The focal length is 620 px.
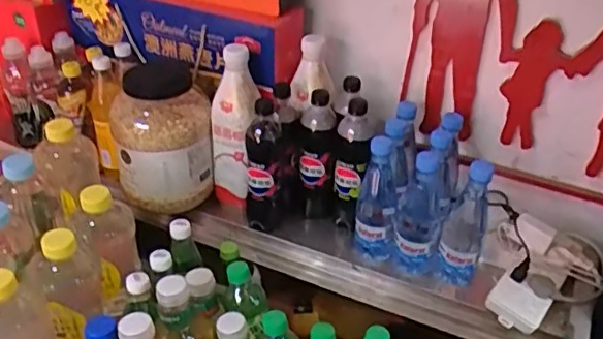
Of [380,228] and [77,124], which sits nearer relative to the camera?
[380,228]

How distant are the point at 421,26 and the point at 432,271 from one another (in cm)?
40.2

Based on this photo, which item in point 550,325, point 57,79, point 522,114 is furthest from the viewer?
point 57,79

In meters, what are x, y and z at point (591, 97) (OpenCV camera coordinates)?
(0.459, -0.114, 0.987)

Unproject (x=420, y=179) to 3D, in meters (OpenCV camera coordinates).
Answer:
(0.181, 0.015, 0.942)

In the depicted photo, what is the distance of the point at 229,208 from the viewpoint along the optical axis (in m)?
1.155

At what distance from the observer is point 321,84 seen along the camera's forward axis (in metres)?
1.060

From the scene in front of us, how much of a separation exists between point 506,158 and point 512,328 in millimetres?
296

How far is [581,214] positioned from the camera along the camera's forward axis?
3.405 ft

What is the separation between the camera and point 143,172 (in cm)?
106.9

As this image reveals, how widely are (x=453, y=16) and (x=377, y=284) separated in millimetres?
461

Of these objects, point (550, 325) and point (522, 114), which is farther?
point (522, 114)

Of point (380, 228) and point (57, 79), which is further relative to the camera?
point (57, 79)

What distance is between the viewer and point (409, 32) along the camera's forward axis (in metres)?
1.046

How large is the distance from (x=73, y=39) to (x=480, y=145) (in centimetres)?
78.4

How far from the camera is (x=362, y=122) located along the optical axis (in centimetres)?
100.5

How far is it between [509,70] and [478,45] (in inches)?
2.53

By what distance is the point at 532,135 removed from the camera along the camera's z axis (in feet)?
3.430

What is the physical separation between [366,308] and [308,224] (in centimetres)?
18.9

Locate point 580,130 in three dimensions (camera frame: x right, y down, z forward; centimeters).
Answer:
(45.5, -6.3, 101.5)

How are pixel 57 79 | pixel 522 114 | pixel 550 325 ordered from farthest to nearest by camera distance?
pixel 57 79 > pixel 522 114 > pixel 550 325

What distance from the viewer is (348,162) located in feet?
3.386

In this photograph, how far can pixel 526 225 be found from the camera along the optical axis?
3.292 feet
